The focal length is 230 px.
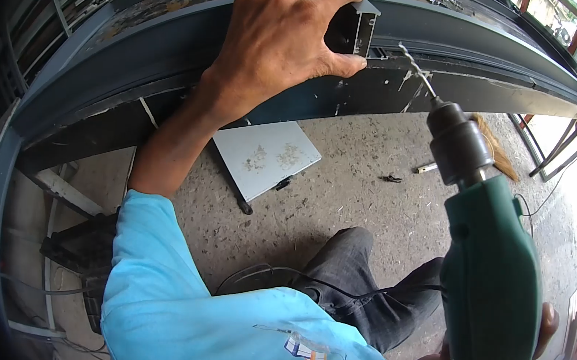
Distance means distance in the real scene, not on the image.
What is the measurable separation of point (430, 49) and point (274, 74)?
0.624ft

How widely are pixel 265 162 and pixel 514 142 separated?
1.765 meters

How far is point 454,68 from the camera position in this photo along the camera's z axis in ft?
0.597

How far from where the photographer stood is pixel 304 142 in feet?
3.312

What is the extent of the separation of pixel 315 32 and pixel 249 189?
83.9 cm

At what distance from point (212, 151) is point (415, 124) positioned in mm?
1088

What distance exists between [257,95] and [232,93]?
18 mm

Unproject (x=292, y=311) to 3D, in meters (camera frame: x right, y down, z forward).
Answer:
(0.002, 0.260, 0.388)

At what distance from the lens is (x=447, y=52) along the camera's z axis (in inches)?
7.23

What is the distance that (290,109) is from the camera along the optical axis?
0.236 m

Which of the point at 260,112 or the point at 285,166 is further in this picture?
the point at 285,166

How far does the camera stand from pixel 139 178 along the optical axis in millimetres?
224

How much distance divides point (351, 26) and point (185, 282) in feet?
1.005

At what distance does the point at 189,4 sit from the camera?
28.9cm

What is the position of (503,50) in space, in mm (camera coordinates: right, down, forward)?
(342, -203, 184)

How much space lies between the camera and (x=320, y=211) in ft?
3.000

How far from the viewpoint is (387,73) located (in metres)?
0.198

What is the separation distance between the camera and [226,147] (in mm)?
993

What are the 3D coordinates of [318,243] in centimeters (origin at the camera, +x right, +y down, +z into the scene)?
(11.2, 24.8, 85.0)
